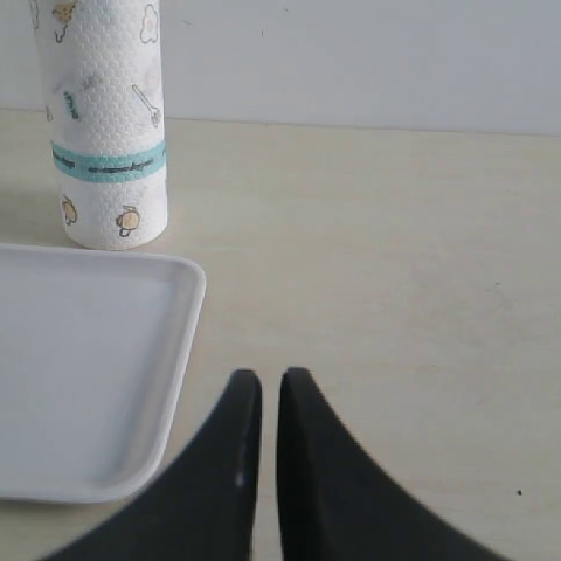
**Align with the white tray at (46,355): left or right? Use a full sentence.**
Relative to the end effector, the white tray at (46,355) falls on the left.

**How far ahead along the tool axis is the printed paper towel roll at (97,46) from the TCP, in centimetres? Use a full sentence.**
The axial distance from the jaws to the printed paper towel roll at (97,46) is 28.6 centimetres.

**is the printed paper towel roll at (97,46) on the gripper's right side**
No.

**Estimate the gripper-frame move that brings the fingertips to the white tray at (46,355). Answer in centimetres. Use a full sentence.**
The hand-frame displacement from the fingertips to the white tray at (46,355) is 13.8 centimetres left, 10.9 centimetres down and 21.0 centimetres forward.

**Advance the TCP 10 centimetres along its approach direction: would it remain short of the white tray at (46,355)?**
Yes.

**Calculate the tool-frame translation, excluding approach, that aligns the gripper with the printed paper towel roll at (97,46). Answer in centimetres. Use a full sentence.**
The alignment correction needed for the printed paper towel roll at (97,46) in the gripper's own frame is 10.8 centimetres left and 6.8 centimetres up.

